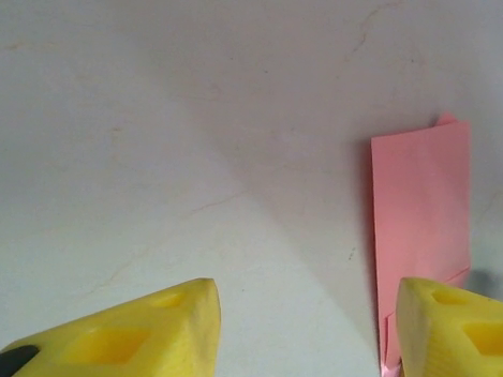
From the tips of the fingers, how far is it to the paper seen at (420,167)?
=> 18.8 centimeters
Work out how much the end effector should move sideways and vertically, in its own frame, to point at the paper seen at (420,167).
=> right by 7.3 centimeters, down by 5.7 centimeters
